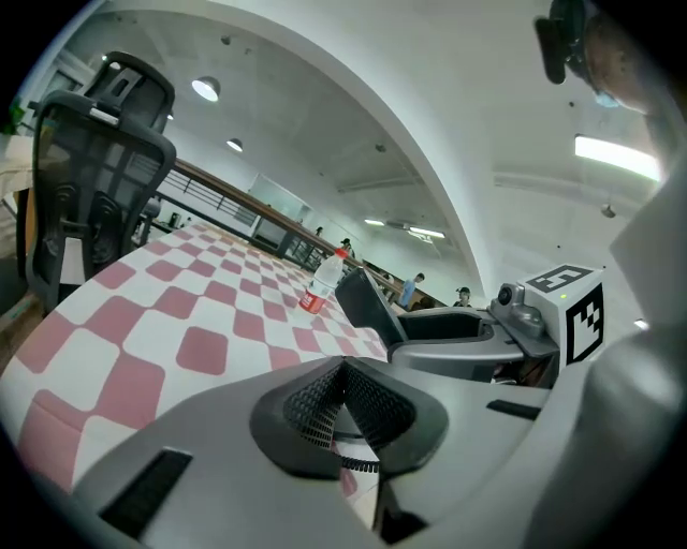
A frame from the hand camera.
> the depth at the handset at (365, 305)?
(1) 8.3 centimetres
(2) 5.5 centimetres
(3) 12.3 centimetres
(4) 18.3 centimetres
3
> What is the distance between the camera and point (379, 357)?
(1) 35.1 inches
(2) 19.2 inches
2
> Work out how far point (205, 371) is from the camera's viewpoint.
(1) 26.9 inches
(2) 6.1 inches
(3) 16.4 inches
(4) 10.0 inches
2
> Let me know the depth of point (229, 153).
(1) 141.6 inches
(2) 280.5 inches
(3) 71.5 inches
1
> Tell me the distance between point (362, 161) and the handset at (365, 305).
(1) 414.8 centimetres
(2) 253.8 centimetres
1
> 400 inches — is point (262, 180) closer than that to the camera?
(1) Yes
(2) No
1
